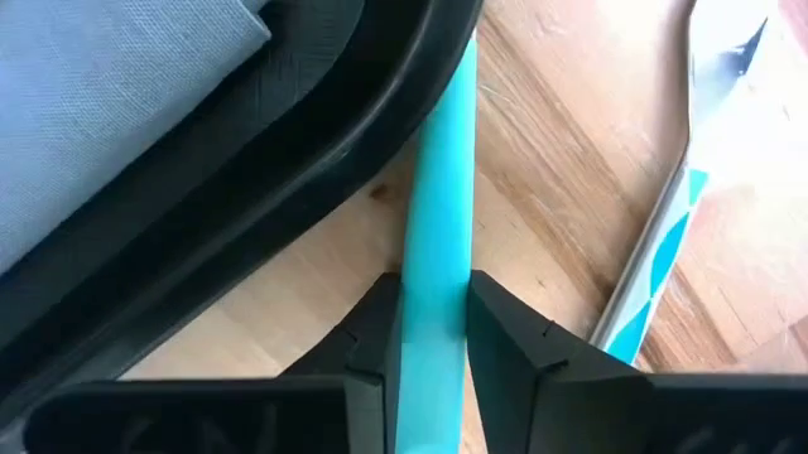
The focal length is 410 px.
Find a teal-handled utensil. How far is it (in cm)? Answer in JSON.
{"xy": [439, 189], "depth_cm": 9.5}
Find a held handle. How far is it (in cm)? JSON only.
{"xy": [668, 216], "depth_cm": 10.3}
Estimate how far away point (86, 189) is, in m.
0.091
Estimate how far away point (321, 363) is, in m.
0.062
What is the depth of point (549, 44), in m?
0.096
